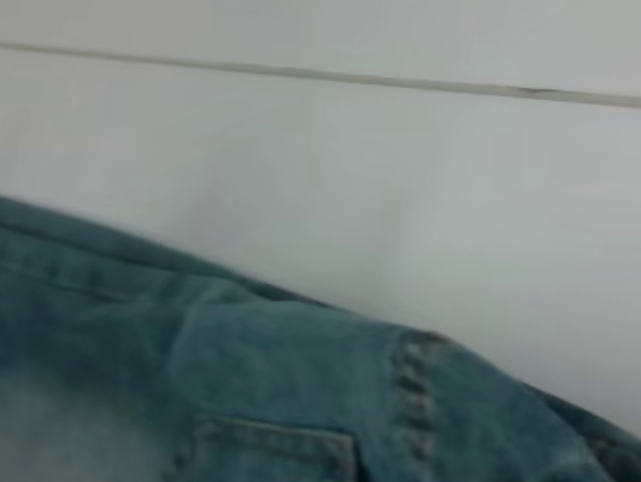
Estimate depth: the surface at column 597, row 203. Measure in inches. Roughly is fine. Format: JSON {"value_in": 15}
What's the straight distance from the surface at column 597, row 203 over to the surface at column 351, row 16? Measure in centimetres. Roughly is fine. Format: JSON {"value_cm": 15}
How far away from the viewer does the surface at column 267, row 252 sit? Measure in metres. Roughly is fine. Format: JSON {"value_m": 0.43}
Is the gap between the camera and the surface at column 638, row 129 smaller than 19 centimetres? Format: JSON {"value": false}
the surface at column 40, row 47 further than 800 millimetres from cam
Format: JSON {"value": false}
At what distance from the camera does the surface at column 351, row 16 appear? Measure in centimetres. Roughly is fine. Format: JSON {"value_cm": 47}
